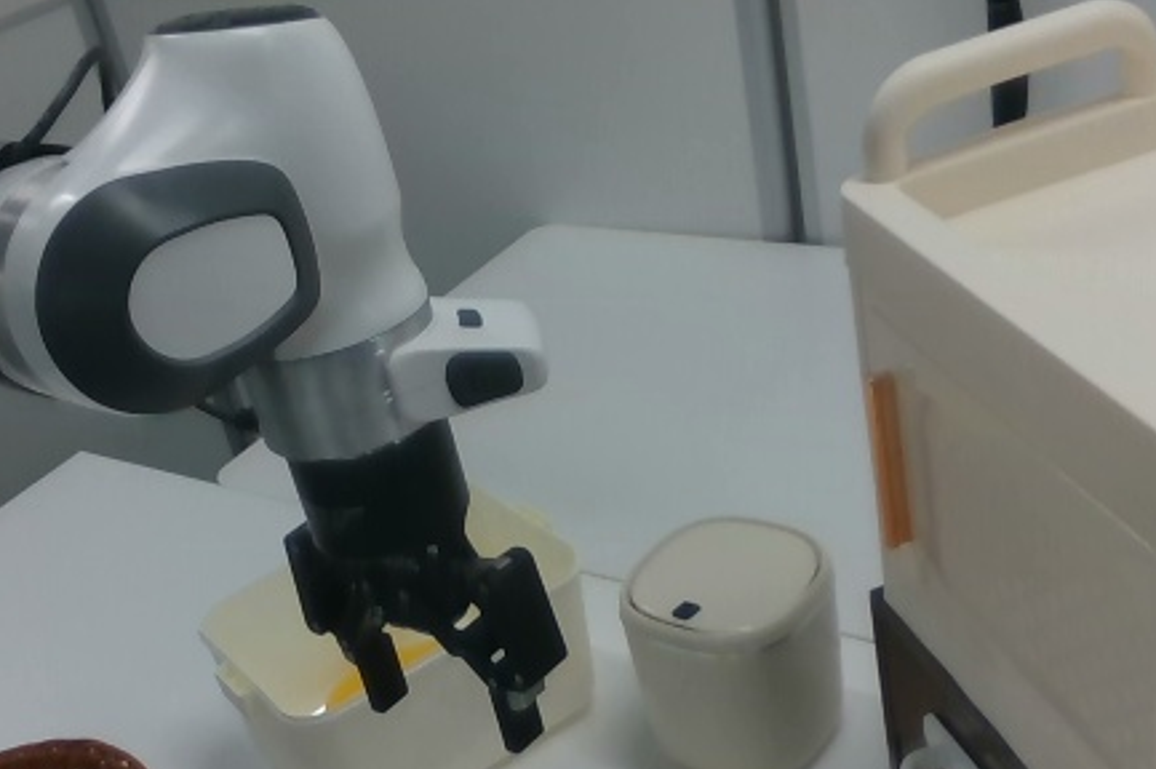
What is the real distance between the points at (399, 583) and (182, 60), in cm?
25.5
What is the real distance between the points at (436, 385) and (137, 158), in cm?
15.7
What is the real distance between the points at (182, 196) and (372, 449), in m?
0.152
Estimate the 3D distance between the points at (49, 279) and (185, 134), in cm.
7.6
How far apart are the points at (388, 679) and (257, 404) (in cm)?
18.8
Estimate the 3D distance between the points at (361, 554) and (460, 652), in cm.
6.6
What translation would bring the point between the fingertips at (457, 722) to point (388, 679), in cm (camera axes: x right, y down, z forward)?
-3.6, -1.9, 2.2
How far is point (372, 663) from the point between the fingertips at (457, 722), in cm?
5.3
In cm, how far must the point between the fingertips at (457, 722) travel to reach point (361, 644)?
6.1
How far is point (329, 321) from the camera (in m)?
0.656
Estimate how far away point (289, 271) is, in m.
0.616
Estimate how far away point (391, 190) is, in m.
0.662
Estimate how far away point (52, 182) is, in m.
0.599
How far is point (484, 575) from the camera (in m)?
0.704
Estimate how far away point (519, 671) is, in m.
0.721
